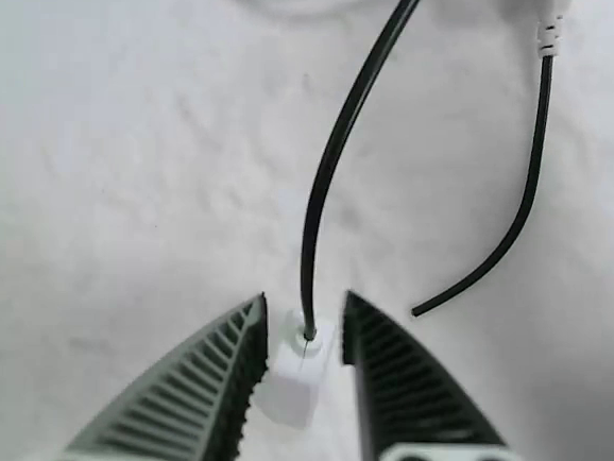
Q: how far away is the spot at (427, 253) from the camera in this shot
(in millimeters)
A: 212
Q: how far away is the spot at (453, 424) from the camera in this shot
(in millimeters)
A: 85
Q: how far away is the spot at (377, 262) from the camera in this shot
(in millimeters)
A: 214
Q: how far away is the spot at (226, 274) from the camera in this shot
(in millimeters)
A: 220
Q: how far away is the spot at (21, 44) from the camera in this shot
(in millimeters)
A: 237
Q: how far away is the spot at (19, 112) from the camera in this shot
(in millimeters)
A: 234
